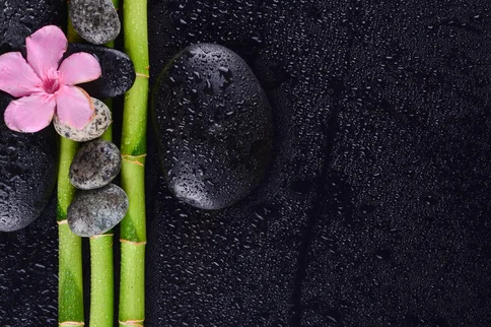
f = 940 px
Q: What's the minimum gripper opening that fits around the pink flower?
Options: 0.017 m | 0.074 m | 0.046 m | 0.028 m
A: 0.046 m
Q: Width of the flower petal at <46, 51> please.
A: 0.016 m
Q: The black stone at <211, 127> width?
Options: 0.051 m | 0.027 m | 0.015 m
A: 0.051 m
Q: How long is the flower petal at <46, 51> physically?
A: 0.023 m
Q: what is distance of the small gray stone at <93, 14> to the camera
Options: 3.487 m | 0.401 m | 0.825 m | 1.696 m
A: 0.401 m
